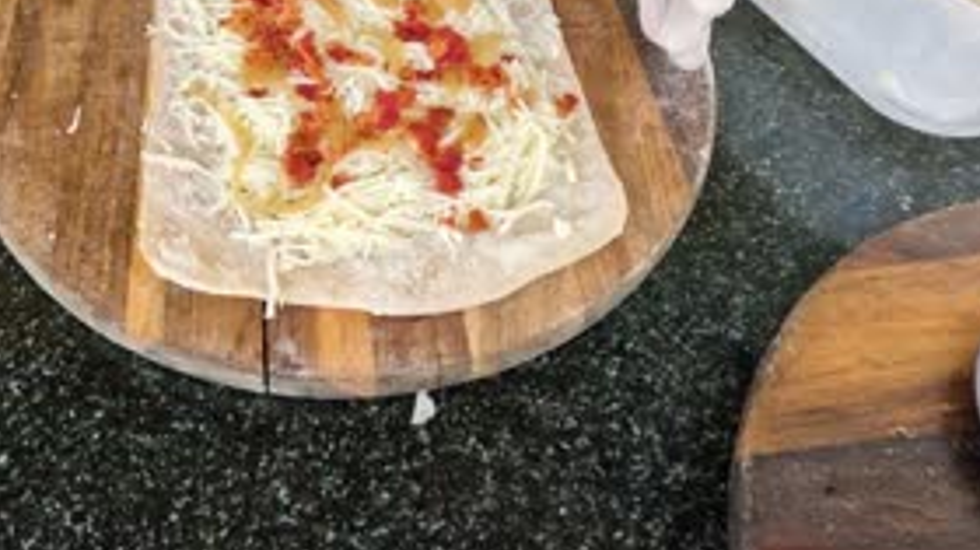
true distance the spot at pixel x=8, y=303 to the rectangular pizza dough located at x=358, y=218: 16.4 cm
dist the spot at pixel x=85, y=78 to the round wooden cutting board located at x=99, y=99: 1.6 cm
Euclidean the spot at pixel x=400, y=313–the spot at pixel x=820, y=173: 24.3 cm
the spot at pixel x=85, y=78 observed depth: 64.2 cm
